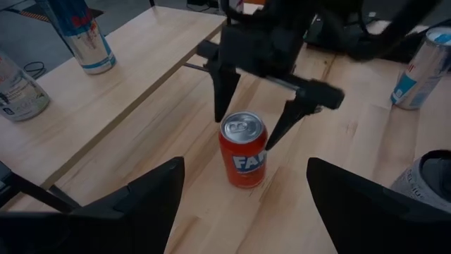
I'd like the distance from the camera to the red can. Around 28.2 cm.
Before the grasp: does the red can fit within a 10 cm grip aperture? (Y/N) Y.
